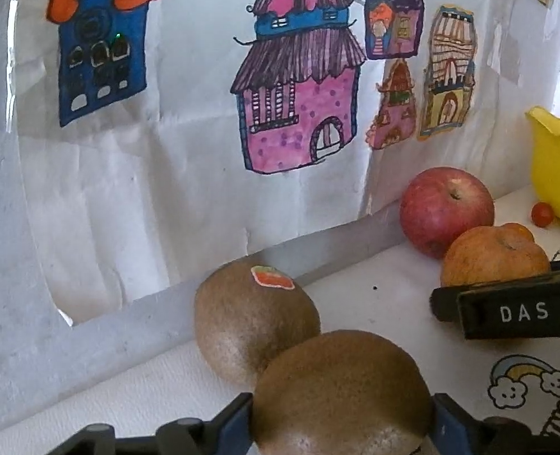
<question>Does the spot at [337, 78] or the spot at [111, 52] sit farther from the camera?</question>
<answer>the spot at [337, 78]</answer>
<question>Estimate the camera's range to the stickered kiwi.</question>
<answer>16.0 centimetres</answer>
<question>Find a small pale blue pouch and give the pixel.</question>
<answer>I can't answer that: there isn't a small pale blue pouch in the photo.</answer>
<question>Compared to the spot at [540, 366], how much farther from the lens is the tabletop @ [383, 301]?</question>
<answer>5.1 centimetres</answer>
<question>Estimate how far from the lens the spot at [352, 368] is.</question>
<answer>12.0 centimetres</answer>
